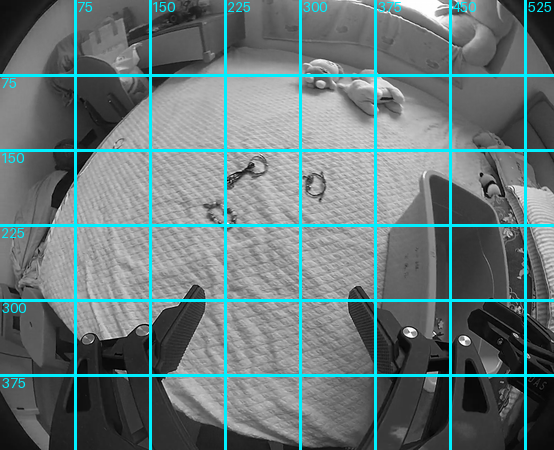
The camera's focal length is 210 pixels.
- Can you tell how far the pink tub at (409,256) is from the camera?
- 30.9 cm
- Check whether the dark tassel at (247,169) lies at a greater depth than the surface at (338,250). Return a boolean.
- True
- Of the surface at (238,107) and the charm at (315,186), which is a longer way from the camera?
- The surface at (238,107)
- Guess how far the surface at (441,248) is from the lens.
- 43.4 cm
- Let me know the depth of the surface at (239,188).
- 47.7 cm
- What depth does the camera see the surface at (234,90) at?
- 65.3 cm
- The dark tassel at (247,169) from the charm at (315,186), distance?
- 16.5 cm
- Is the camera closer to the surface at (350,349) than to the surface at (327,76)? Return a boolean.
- True
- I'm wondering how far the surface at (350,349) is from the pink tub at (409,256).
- 20.0 cm
